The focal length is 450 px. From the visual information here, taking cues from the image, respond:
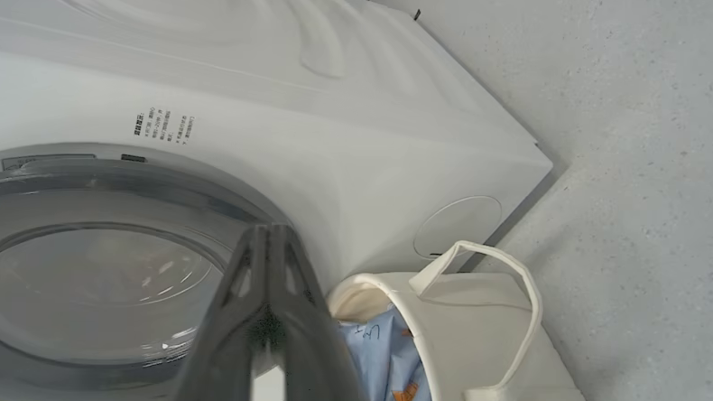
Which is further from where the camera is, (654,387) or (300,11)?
(300,11)

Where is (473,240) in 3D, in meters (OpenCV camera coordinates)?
(0.147, 0.051, 0.625)

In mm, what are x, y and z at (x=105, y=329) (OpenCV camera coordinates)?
(-354, 185, 588)

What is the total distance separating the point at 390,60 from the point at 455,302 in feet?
1.069

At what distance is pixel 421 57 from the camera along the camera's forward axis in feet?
2.305

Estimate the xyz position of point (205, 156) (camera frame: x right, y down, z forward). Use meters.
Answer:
(-0.144, -0.041, 0.407)

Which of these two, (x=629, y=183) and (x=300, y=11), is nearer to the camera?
(x=629, y=183)

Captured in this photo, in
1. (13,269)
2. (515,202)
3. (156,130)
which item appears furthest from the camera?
(515,202)

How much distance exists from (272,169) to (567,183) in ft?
1.194

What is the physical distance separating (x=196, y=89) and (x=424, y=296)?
0.320 m

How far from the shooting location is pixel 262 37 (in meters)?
0.506

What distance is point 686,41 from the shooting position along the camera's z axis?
1.622ft

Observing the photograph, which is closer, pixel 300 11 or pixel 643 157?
pixel 643 157

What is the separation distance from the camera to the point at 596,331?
53.9cm

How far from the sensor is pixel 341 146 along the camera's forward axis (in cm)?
45.0

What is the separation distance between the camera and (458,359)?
18.39 inches

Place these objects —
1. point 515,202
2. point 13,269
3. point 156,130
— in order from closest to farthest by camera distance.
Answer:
1. point 156,130
2. point 13,269
3. point 515,202

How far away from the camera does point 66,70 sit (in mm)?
314

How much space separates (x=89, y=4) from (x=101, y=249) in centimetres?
27.5

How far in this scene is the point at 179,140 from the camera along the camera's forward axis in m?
0.387

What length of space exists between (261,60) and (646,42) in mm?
416

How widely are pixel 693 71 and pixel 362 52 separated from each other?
0.350 metres

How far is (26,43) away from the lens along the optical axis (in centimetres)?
30.4
